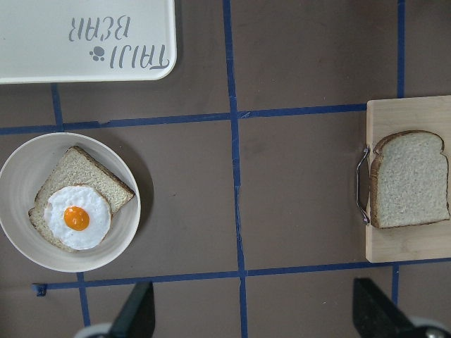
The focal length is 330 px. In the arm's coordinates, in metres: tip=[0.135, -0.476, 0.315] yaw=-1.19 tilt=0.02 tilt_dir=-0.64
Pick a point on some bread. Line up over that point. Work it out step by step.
Bread: at (409, 165)
Where the gripper would land: (231, 187)
Gap right in the picture ≈ 0.245 m
Gap up in the picture ≈ 0.027 m
Picture right, in the arm's axes = (cos(yaw), sin(yaw)) = (cos(-1.19), sin(-1.19)) = (0.372, -0.928)
Picture up, in the arm's axes = (-sin(yaw), cos(yaw)) = (0.928, 0.372)
Move = gap right · picture right + gap up · picture up = 0.245 · (0.372, -0.928) + 0.027 · (0.928, 0.372) = (0.116, -0.217) m
Target = tip + move = (0.135, -0.476) + (0.116, -0.217) = (0.251, -0.693) m
Distance to move = √(0.116² + (-0.217)²) = 0.246 m
Lined up already (within 0.02 m)? 0.246 ≥ 0.02, so no
